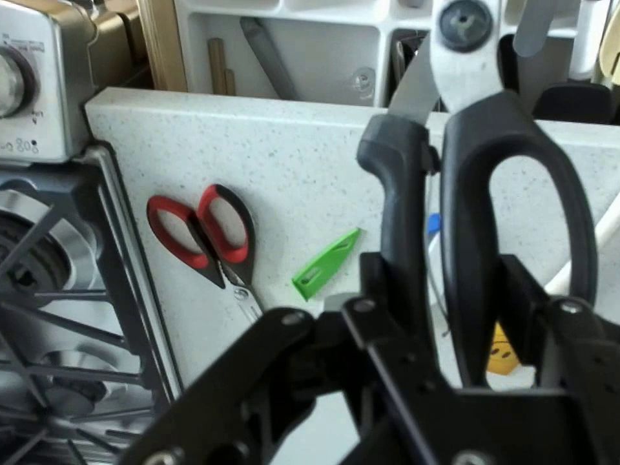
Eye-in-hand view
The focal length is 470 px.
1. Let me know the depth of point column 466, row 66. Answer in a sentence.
Looking through the camera, point column 466, row 66 is about 158 millimeters away.
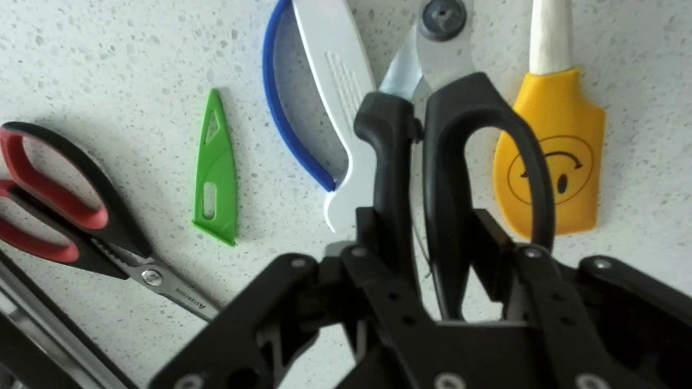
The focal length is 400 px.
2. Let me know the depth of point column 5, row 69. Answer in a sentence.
Looking through the camera, point column 5, row 69 is about 230 millimeters away.
